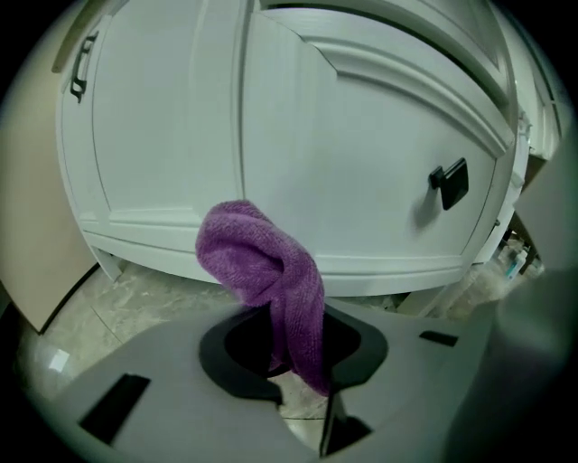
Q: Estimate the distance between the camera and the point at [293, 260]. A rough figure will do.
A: 82 mm
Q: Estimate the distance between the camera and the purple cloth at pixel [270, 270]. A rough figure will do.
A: 90 mm
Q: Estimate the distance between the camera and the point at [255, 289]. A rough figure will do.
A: 87 mm
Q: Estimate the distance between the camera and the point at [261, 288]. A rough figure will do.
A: 89 mm
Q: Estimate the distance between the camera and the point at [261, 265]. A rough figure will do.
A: 90 mm
